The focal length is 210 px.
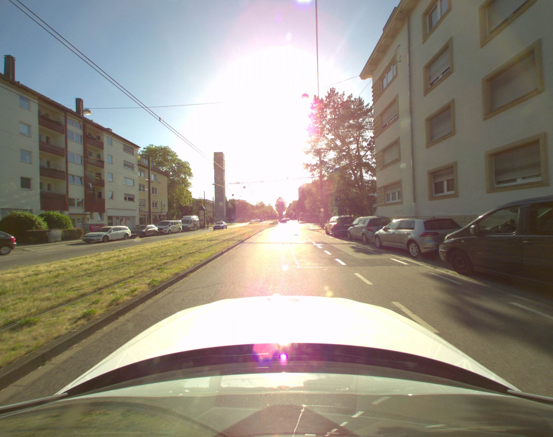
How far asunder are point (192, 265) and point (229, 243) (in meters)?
5.68

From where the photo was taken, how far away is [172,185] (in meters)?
53.5

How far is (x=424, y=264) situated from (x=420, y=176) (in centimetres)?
878

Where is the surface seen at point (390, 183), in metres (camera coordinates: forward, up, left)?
(16.64, 2.67, -8.84)

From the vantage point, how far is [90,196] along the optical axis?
28431 millimetres

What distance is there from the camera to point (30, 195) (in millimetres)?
21491

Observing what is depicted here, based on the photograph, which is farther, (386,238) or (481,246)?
(386,238)

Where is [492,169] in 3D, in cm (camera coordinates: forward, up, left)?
(881, 202, -902)

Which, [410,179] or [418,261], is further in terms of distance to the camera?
[410,179]

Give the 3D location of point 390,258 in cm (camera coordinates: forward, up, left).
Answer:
(751, -149, -400)

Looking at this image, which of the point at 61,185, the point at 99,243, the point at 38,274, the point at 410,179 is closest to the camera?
the point at 38,274

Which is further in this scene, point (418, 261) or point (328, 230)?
point (328, 230)

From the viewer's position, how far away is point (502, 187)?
8269 mm

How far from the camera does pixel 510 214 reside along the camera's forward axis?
4.25 m

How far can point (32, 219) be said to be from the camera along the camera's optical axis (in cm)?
1891

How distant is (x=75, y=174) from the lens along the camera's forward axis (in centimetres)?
2656

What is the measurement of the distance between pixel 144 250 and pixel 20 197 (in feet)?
74.5

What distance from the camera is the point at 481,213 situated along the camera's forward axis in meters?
4.88

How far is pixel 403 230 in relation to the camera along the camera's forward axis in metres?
8.21

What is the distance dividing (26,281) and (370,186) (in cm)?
3364

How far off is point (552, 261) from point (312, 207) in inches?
2023

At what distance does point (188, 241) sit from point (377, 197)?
53.3 ft

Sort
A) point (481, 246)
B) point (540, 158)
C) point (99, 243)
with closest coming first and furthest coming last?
point (481, 246) → point (540, 158) → point (99, 243)
